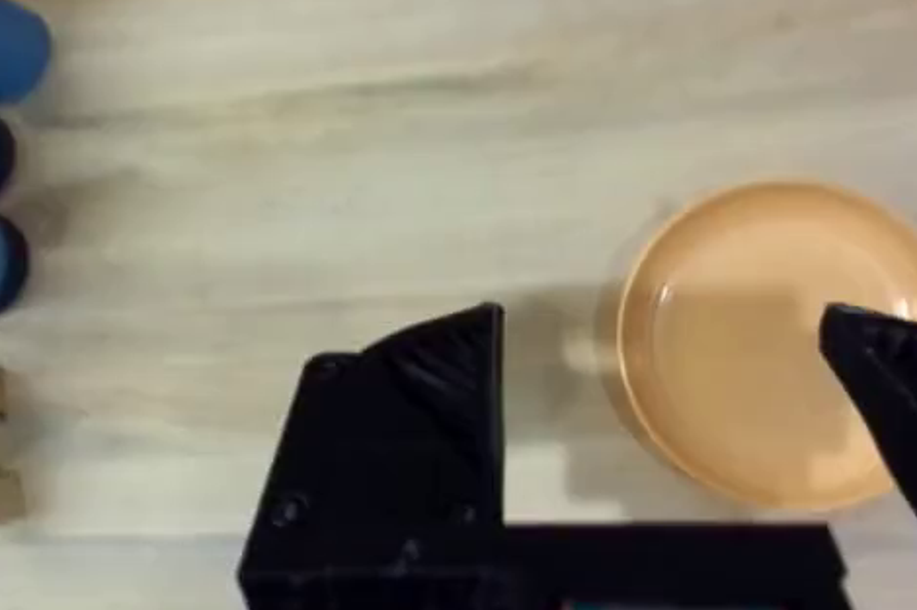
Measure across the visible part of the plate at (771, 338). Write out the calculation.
Physical size ≈ 17.5 cm
Edge pixels: (708, 487), (850, 192)
Size in the image = √((850 - 708)² + (487 - 192)²) = 327 px
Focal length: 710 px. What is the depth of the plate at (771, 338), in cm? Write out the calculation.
Depth = focal length × physical size / size in the image = 710 × 17.5 / 327 = 38.0 cm
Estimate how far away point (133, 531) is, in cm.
43.9
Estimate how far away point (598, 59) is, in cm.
43.3
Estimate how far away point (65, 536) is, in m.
0.446
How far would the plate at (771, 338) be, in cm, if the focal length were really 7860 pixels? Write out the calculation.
Depth = focal length × physical size / size in the image = 7860 × 17.5 / 327 = 420.6 cm
